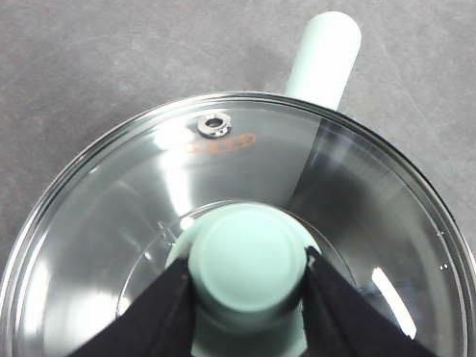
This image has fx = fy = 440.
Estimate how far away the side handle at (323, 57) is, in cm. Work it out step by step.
Real size ≈ 3.0 cm
Edges: (298, 49), (352, 66)
Size in pixels = sqrt((352 - 298)^2 + (66 - 49)^2) = 57 px
Depth = focal length * real size / size in pixels = 440 * 3.0 / 57 = 23.2 cm
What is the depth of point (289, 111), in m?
0.18
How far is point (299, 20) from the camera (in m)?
0.39
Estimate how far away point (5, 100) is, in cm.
34.2
